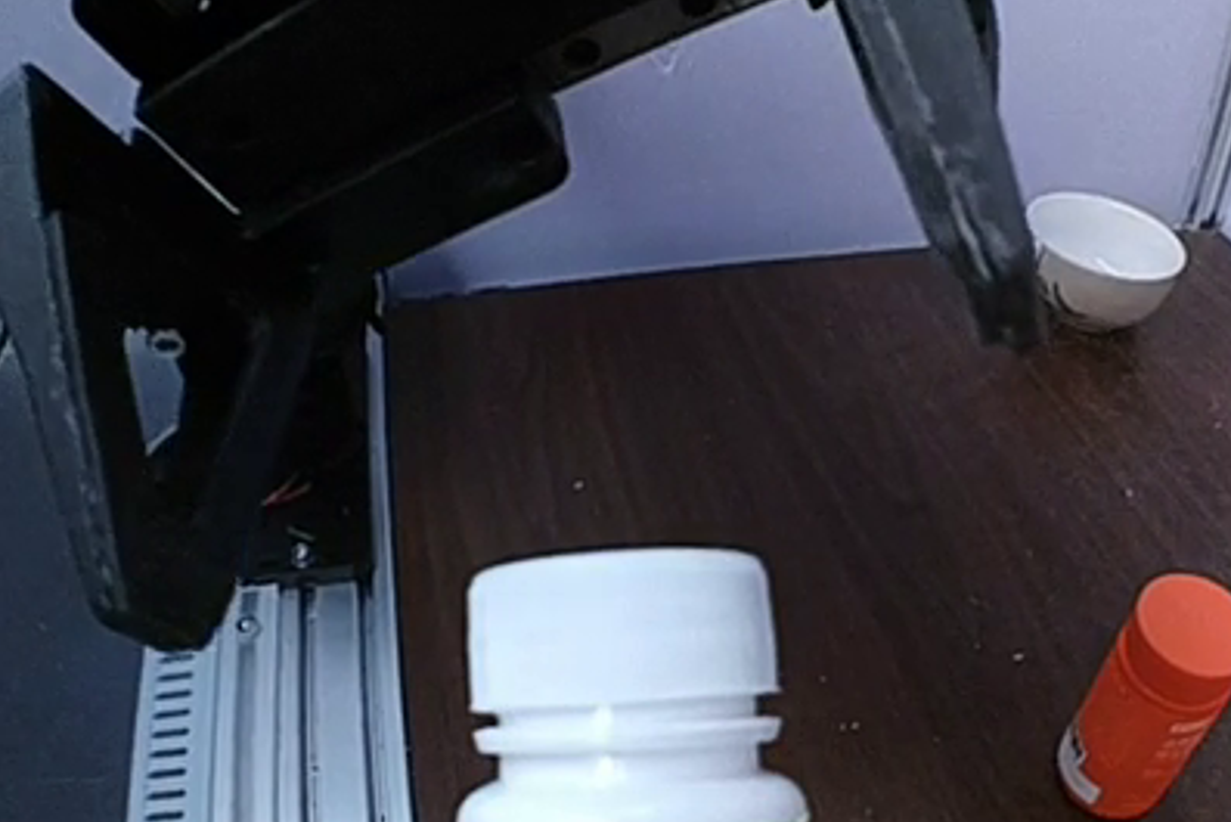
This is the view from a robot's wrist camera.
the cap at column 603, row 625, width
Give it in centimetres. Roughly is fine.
1 cm.
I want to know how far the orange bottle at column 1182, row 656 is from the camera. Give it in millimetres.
347 mm.
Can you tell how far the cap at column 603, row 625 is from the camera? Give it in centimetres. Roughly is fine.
8 cm.
